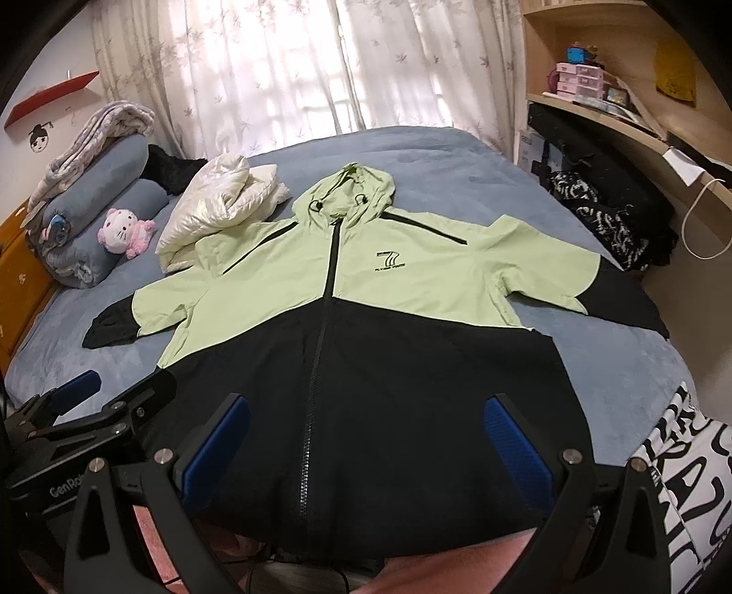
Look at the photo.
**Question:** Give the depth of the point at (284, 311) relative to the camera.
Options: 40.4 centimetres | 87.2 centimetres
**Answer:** 40.4 centimetres

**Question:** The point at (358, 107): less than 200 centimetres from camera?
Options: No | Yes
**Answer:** Yes

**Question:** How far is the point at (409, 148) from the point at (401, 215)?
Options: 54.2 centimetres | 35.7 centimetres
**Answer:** 54.2 centimetres

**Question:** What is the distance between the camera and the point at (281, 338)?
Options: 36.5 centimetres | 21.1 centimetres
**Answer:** 36.5 centimetres

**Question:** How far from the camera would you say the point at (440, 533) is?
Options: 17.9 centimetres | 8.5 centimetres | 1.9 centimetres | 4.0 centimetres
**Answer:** 17.9 centimetres

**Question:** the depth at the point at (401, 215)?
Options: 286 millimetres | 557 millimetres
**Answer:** 557 millimetres

